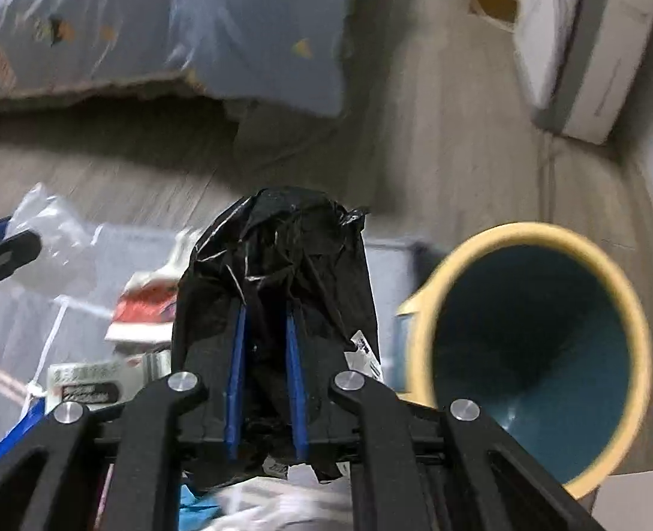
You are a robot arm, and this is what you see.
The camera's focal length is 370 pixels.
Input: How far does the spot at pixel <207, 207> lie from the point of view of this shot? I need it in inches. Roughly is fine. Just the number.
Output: 27
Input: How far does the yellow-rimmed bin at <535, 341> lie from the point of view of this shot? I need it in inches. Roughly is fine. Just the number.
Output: 17
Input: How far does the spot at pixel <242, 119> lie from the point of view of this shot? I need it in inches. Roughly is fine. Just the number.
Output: 24
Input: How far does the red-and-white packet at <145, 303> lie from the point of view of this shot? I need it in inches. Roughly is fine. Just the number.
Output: 13
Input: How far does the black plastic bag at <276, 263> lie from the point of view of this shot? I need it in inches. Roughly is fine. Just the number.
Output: 5
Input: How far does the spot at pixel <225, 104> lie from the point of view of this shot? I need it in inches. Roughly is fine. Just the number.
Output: 23
